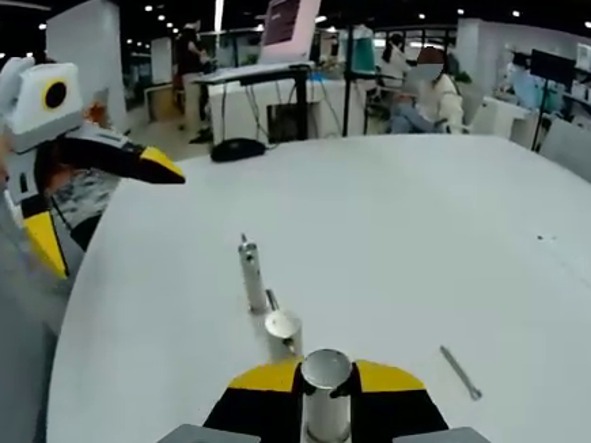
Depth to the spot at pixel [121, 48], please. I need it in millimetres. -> Maybe 3653 mm.
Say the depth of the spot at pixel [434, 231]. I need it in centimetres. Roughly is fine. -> Roughly 32 cm.
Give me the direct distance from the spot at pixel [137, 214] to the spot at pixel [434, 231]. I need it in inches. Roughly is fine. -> Somewhere around 16 in.
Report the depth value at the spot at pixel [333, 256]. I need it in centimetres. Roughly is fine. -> The depth is 29 cm.
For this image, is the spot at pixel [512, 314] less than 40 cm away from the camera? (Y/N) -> Y
